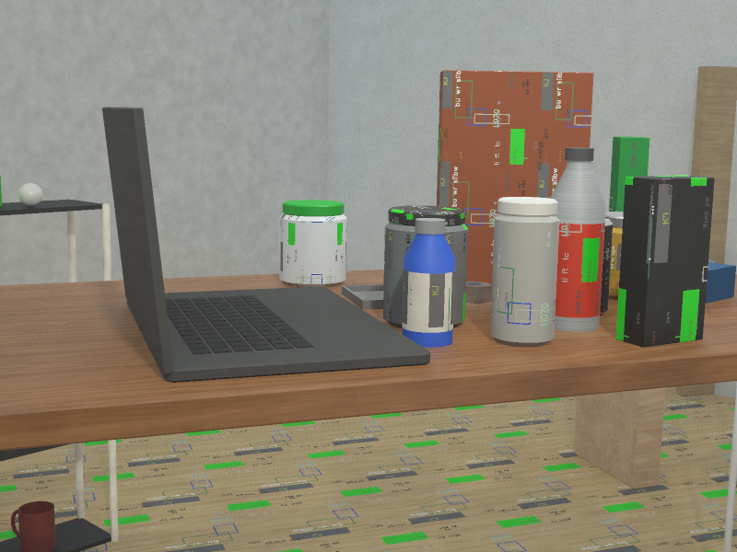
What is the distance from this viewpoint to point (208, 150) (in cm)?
506.5

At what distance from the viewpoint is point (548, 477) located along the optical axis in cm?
318.6

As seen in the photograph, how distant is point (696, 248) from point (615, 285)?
236 mm

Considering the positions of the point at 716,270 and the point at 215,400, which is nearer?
the point at 215,400

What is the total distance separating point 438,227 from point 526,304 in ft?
0.38

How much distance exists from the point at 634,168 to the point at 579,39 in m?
3.16

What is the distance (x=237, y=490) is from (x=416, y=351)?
2248 mm

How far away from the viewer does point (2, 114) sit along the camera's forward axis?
13.996 ft

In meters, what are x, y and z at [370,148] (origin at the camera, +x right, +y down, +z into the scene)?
(0.013, -0.696, 5.424)

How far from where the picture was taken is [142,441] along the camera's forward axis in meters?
3.47

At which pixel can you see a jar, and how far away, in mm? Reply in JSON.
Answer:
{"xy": [524, 271], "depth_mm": 969}

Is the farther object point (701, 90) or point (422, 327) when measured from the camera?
point (701, 90)

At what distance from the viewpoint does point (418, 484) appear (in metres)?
3.11

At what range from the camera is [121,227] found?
1.09 m

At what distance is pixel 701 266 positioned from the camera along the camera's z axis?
101.6cm

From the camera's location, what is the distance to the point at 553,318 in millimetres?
993

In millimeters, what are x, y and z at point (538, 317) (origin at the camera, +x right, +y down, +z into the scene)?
(167, 41, 978)

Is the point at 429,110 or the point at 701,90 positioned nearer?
the point at 701,90
